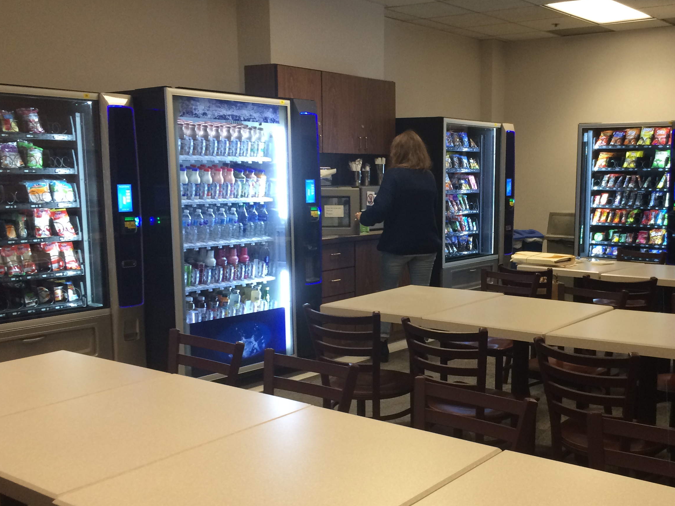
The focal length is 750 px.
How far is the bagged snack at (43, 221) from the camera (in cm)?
430.9
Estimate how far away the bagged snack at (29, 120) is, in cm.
417.6
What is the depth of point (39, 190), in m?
4.281
